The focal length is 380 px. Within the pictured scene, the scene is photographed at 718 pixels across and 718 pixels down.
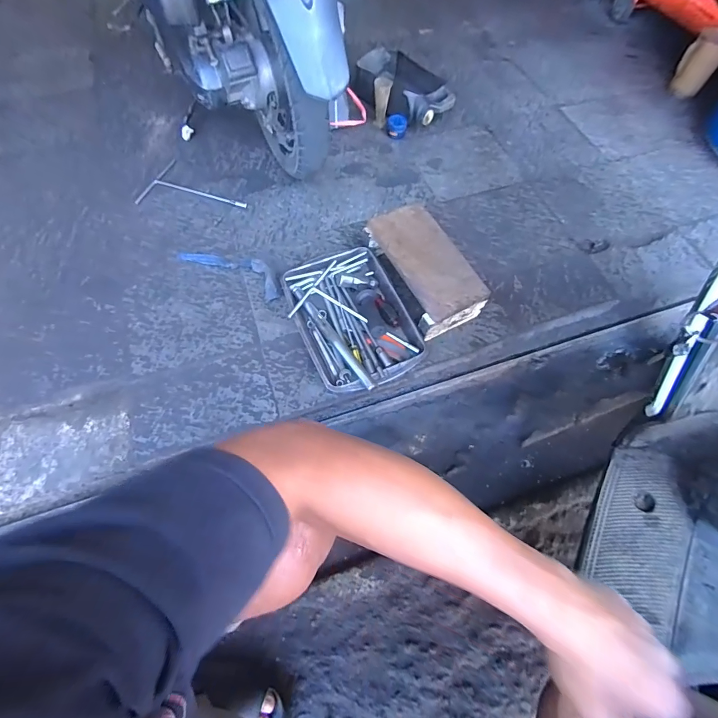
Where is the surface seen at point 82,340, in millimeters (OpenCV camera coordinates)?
(-644, -42, 886)

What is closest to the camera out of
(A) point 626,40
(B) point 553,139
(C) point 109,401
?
(C) point 109,401

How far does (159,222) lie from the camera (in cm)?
104.2

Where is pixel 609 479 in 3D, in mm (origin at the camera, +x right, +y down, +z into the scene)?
(409, 196, 619)

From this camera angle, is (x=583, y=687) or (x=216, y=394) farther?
(x=216, y=394)

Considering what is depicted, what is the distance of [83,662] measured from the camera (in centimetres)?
13.3

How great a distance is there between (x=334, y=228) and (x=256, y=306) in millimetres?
320

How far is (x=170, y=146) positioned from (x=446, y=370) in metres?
1.100

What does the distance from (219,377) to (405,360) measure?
0.419 metres

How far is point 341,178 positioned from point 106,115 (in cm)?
81.8

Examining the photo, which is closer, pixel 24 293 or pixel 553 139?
pixel 24 293

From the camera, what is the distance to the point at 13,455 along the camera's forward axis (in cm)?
78.2

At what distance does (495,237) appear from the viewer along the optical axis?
3.450 feet

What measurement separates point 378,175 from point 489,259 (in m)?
0.433

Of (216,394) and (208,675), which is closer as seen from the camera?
(208,675)

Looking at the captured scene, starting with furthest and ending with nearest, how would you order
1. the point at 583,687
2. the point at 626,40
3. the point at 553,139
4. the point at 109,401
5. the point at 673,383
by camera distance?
the point at 626,40
the point at 553,139
the point at 109,401
the point at 673,383
the point at 583,687

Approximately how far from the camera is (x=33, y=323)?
0.905 meters

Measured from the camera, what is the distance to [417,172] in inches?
45.63

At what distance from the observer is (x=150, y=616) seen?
166 millimetres

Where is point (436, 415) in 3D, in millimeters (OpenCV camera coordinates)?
(180, 131, 878)

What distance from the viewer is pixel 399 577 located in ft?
2.328

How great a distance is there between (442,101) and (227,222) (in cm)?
78.6

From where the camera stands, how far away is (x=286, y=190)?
1.111 meters
